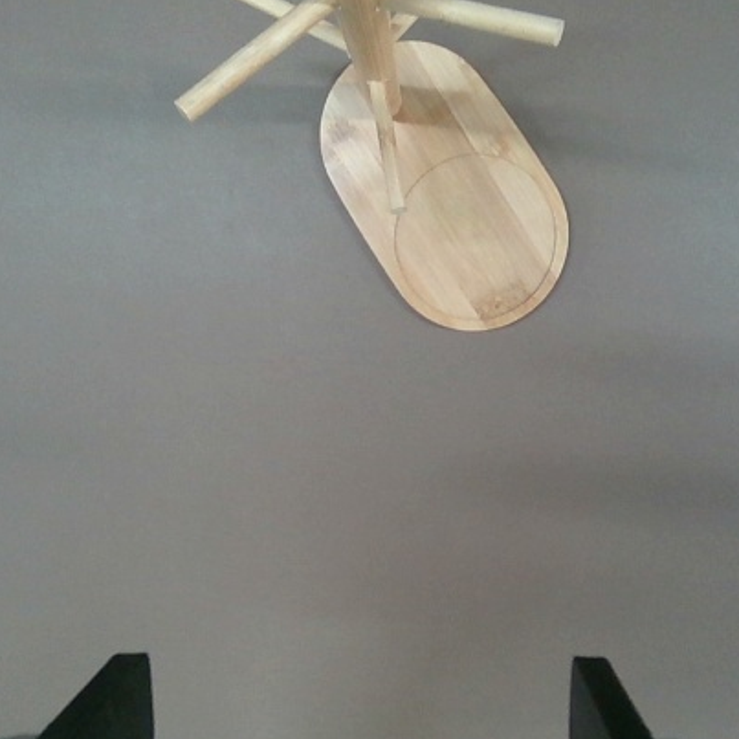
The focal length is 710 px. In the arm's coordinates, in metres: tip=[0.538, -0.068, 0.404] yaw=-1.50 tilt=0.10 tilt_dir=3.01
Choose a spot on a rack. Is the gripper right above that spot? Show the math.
Rack: at (455, 202)
Where the gripper would land: (403, 411)
Gap right in the picture: about 0.041 m
Gap up in the picture: about 0.158 m
Picture right, in the arm's axes = (cos(yaw), sin(yaw)) = (cos(-1.50), sin(-1.50)) = (0.071, -0.997)
Picture up, in the arm's axes = (-sin(yaw), cos(yaw)) = (0.997, 0.071)
Move = gap right * picture right + gap up * picture up = 0.041 * (0.071, -0.997) + 0.158 * (0.997, 0.071) = (0.160, -0.030) m
Goal = tip + move = (0.538, -0.068) + (0.160, -0.030) = (0.698, -0.098) m
Length of the move = sqrt(0.160^2 + (-0.030)^2) = 0.163 m
Lined up (within 0.02 m)? 0.163 >= 0.02, so no
